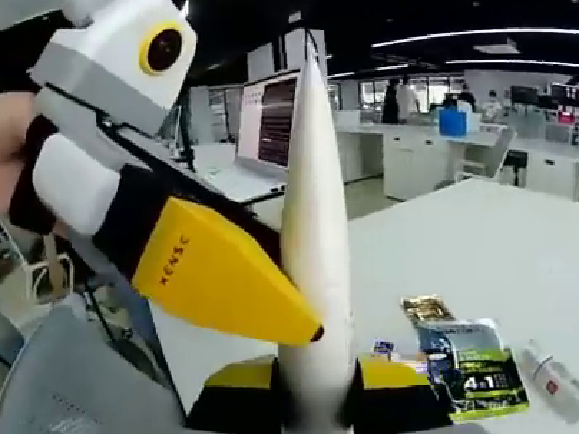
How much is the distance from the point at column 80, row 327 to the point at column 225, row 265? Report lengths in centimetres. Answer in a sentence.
The segment joining the point at column 80, row 327 and the point at column 225, row 265 has a length of 25.7 cm.
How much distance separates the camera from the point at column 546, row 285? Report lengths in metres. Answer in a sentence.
The point at column 546, row 285 lies at roughly 0.359 m from the camera.
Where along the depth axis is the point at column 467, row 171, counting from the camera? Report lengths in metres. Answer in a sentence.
Measured from the camera, the point at column 467, row 171 is 2.330 m away.
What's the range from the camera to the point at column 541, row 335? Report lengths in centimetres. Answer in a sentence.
Looking through the camera, the point at column 541, row 335 is about 27.1 cm away.
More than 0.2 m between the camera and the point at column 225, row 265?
no
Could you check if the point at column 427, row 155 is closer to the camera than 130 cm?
no
